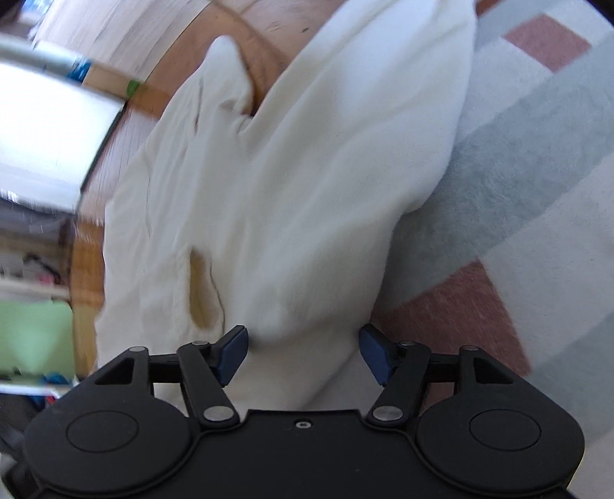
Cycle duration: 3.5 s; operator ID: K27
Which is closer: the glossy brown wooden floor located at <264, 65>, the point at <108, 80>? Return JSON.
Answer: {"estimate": "glossy brown wooden floor located at <264, 65>"}
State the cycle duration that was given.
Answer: The cycle duration is 3.5 s.
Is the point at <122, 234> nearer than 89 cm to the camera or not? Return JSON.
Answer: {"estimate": true}
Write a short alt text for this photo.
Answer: A crumpled cream cloth lies across a patterned rug and a brown wooden surface, in front of a black gripper.
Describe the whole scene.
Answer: A rumpled, cream-coloured cloth stretches from the top of the view down to a black two-fingered gripper at the bottom. To its right is a rug patterned with grey and pale bands and reddish-brown patches, and shiny brown wood shows at the top and left. The far left is blurry, with pale, dark and green shapes.
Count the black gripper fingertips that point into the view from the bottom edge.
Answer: There are two black gripper fingertips.
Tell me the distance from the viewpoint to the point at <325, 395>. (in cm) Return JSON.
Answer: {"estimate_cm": 15.6}
